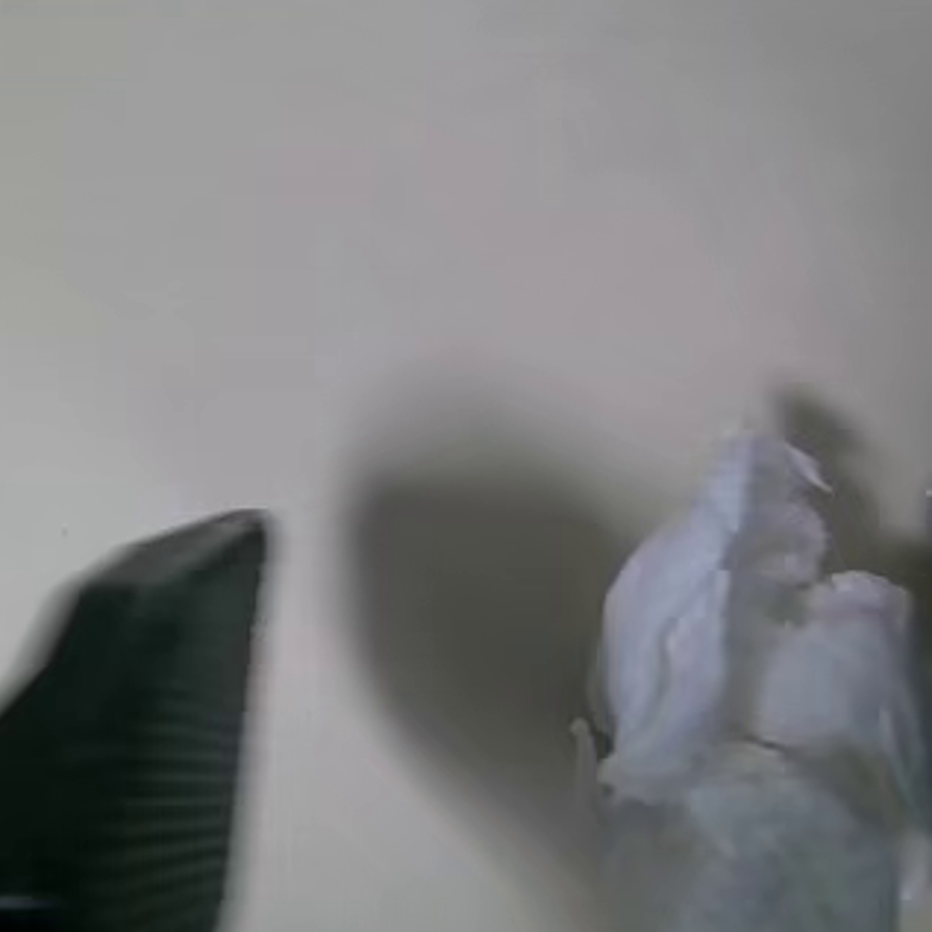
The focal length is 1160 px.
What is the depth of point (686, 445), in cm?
11.0
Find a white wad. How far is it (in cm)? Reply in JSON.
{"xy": [774, 786], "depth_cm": 9.2}
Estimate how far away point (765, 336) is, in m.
0.110
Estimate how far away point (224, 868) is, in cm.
8.3
